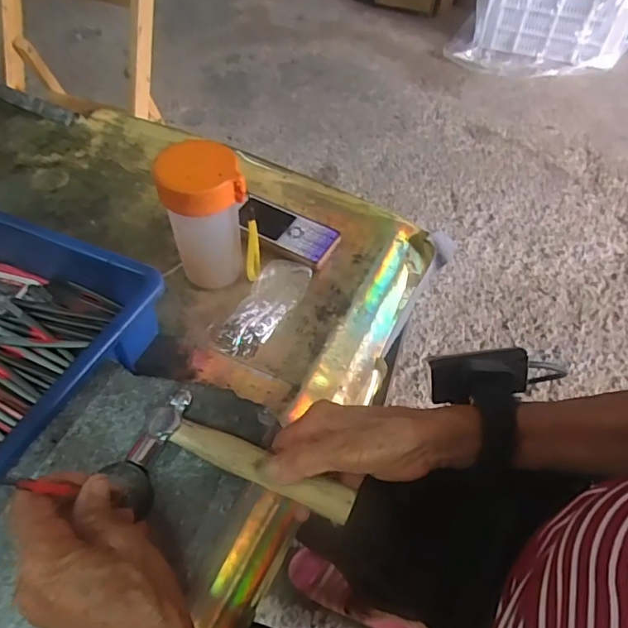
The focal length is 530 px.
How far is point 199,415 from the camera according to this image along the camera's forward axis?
38.3cm

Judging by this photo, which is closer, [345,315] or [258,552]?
[258,552]

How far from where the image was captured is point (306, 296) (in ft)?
1.734

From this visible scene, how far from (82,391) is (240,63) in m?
1.685

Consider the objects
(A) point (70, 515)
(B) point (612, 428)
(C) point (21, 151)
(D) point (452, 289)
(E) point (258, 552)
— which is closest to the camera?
(A) point (70, 515)

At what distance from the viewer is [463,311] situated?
1215 millimetres

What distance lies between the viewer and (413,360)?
1140 millimetres

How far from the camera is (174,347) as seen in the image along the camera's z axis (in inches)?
19.15

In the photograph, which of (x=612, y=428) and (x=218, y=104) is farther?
(x=218, y=104)

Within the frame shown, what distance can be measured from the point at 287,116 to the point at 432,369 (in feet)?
4.819

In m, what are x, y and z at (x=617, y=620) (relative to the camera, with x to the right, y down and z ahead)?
(0.139, 0.140, 0.233)

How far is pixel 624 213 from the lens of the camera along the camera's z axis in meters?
1.429

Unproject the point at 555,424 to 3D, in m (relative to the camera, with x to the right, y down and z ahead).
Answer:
(0.153, 0.070, 0.329)

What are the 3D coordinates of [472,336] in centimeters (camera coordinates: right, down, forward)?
(36.1, 5.2, 118.9)

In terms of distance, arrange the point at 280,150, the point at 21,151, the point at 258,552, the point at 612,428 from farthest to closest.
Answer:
the point at 280,150 > the point at 21,151 > the point at 258,552 > the point at 612,428

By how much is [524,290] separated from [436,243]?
734mm

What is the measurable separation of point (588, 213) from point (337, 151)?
712 millimetres

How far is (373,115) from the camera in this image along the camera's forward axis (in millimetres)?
1690

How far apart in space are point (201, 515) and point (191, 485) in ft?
0.072

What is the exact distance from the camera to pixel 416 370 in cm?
112.7

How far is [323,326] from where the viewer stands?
1.662ft

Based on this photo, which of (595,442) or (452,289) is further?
(452,289)

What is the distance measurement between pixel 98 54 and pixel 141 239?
5.026 ft
